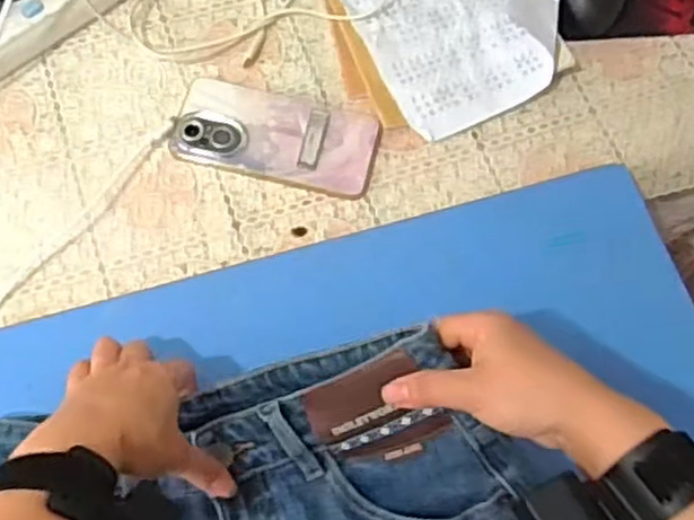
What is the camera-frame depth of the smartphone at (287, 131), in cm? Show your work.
Opposite edges: (180, 112), (375, 158)
Physical size across the line of sight ≈ 16.5 cm
Size in the image = √((375 - 180)² + (158 - 112)²) = 200 px
Focal length ≈ 790 px
Depth = focal length · physical size / size in the image = 790 · 16.5 / 200 = 65.2 cm
